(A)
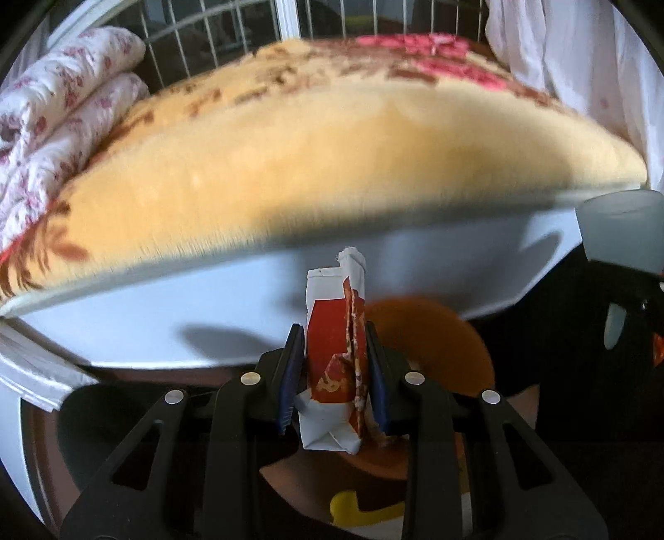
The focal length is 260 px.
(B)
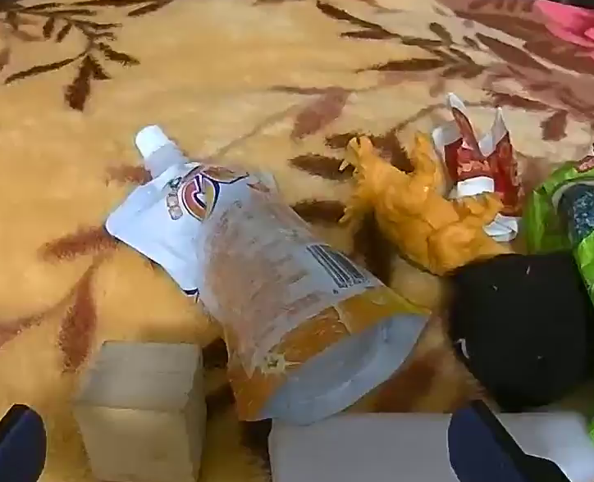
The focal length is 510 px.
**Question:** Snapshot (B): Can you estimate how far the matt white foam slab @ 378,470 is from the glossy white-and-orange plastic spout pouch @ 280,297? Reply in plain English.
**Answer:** Straight-line distance, the glossy white-and-orange plastic spout pouch @ 280,297 to the matt white foam slab @ 378,470: 2.4 in.

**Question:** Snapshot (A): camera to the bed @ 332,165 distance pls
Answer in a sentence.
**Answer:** In camera coordinates, the bed @ 332,165 has a depth of 5.6 in.

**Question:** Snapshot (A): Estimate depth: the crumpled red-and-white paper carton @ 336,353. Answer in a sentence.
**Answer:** Measured from the camera, the crumpled red-and-white paper carton @ 336,353 is 3.7 in away.

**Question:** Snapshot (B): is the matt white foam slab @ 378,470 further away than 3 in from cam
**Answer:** yes

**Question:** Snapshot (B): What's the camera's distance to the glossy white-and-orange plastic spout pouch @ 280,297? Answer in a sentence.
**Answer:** From where the picture was taken, the glossy white-and-orange plastic spout pouch @ 280,297 is about 5.8 in away.

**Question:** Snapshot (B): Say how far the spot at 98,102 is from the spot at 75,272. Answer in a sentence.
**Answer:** Going straight from the spot at 98,102 to the spot at 75,272 covers 5.4 in.

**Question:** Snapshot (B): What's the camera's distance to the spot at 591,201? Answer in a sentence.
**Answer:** The depth of the spot at 591,201 is 7.1 in.

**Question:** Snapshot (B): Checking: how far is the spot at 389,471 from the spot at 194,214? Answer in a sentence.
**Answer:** The Euclidean distance from the spot at 389,471 to the spot at 194,214 measures 4.8 in.

